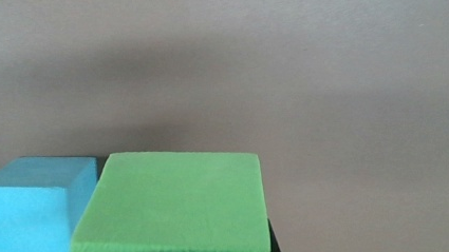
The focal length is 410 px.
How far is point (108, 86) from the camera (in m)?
0.299
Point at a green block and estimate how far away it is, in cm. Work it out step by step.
Pixel: (169, 248)
Opposite edges: (71, 245), (269, 245)
Apparent size = 269 - 71 = 198 px
True size ≈ 5.6 cm
Depth = focal length * true size / apparent size = 410 * 5.6 / 198 = 11.6 cm
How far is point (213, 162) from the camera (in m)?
0.158
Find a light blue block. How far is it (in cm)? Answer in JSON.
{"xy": [29, 206], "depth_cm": 25.5}
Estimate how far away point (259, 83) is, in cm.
29.1
